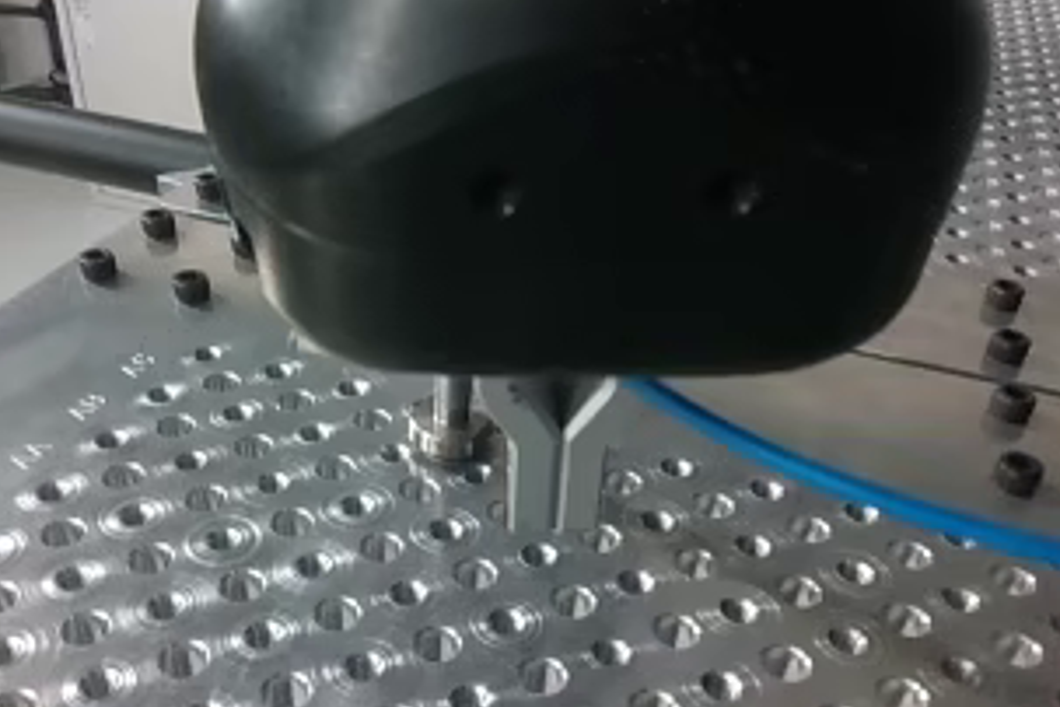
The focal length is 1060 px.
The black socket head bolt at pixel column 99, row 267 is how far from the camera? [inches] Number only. 11.7
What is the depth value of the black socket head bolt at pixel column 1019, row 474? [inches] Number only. 9.3
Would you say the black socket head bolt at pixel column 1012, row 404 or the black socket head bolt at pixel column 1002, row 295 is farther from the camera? black socket head bolt at pixel column 1002, row 295
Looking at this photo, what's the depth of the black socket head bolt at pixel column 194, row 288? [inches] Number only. 11.4
